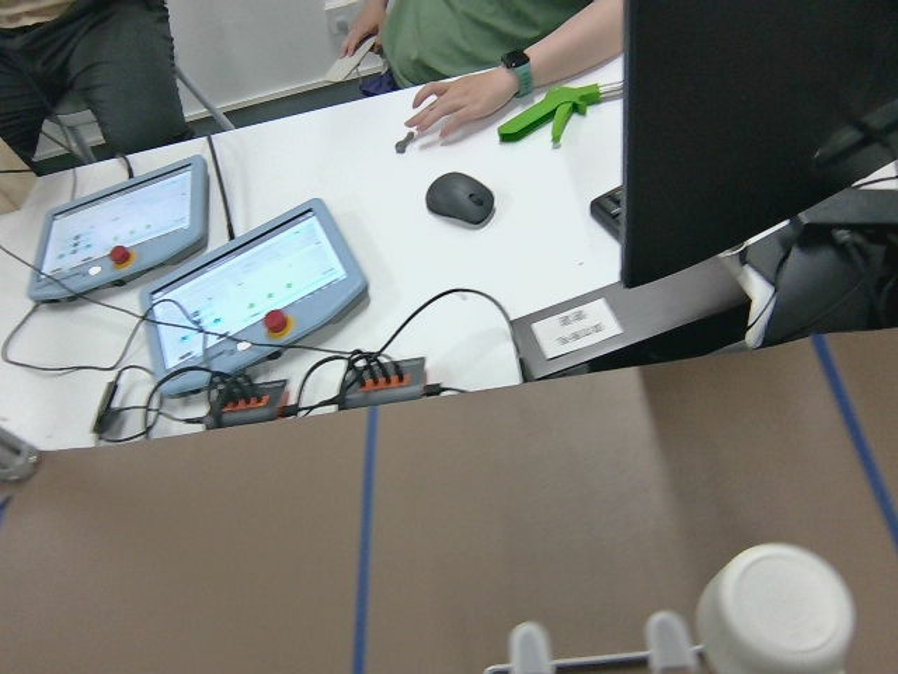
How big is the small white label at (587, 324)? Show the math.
Real span ≈ 8.1 cm
Endpoints: (539, 342), (614, 315)
Span in the image = √((614 − 539)² + (342 − 315)²) = 80 px
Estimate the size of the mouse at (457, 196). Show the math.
Real span ≈ 9.9 cm
Endpoints: (429, 185), (493, 210)
Span in the image = √((493 − 429)² + (210 − 185)²) = 69 px
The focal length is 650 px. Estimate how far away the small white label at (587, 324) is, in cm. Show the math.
Depth = focal length × real span / span in the image = 650 × 8.1 / 80 = 65.8 cm
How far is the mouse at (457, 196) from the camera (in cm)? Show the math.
Depth = focal length × real span / span in the image = 650 × 9.9 / 69 = 93.3 cm
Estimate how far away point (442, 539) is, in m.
0.528
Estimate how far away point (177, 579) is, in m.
0.567
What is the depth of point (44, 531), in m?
0.630
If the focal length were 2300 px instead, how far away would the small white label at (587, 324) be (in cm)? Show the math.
Depth = focal length × real span / span in the image = 2300 × 8.1 / 80 = 232.9 cm
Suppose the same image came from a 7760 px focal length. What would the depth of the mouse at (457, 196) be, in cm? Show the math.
Depth = focal length × real span / span in the image = 7760 × 9.9 / 69 = 1113.4 cm
